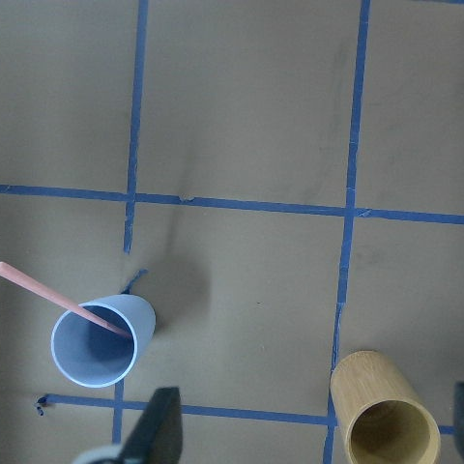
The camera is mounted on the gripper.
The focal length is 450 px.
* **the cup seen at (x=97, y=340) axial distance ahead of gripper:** 31 cm
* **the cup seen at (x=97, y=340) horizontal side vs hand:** left
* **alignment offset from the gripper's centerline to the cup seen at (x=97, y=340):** 21 cm left, 9 cm down
